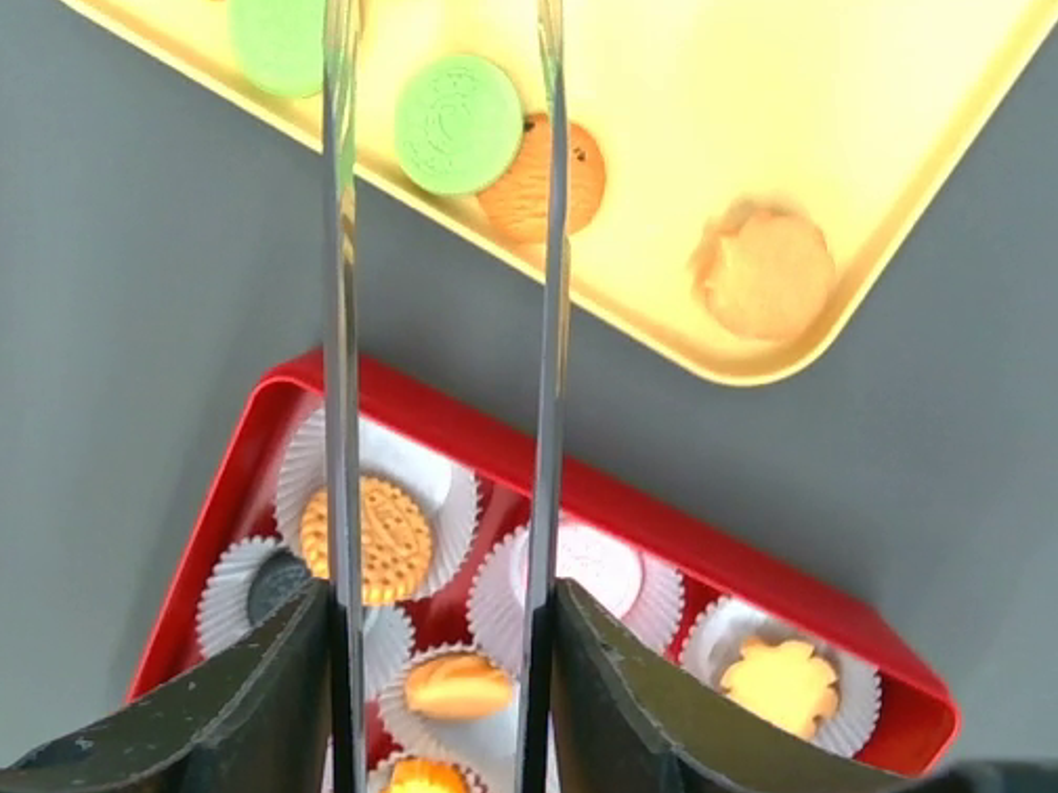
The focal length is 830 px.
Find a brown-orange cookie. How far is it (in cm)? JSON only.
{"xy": [767, 271], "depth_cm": 26.8}
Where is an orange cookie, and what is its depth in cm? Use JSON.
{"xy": [515, 202], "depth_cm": 27.6}
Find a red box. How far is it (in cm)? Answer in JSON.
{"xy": [916, 726], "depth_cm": 27.7}
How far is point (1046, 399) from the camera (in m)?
0.29
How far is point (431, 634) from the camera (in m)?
0.31
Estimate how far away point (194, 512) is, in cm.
32.6
